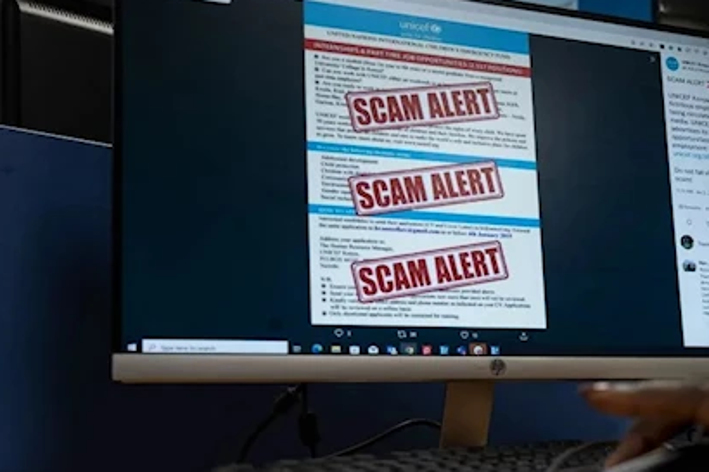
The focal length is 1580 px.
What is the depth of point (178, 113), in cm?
98.5
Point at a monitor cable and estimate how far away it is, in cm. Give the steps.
Pixel: (386, 436)
Edges: (329, 455), (440, 422)
Apparent span = √((440 - 329)² + (455 - 422)²) = 116 px
Actual span ≈ 8.7 cm
Distance from the camera = focal length · actual span / apparent span = 1580 · 8.7 / 116 = 118.5 cm
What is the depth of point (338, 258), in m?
1.008
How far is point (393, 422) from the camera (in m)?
1.199
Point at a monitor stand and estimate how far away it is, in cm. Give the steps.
Pixel: (467, 414)
Edges: (457, 446), (476, 381)
Apparent span = √((476 - 457)² + (446 - 381)²) = 68 px
Actual span ≈ 4.7 cm
Distance from the camera = focal length · actual span / apparent span = 1580 · 4.7 / 68 = 109.2 cm
